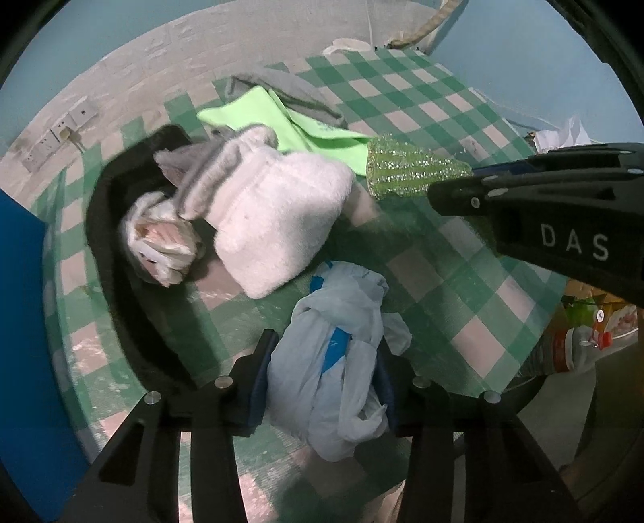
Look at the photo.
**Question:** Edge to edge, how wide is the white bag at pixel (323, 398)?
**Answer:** 1.7 inches

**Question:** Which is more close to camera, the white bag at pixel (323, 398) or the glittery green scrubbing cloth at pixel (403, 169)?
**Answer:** the white bag

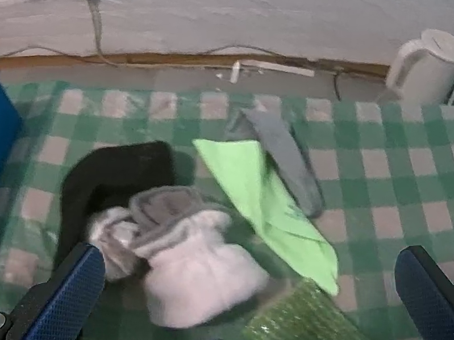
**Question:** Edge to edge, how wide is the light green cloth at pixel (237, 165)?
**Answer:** 1.9 inches

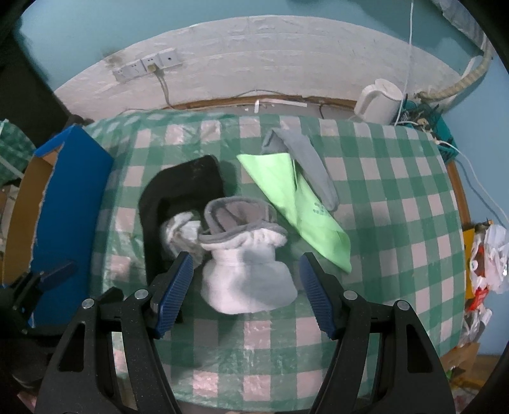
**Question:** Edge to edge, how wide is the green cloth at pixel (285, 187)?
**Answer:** 1.8 inches

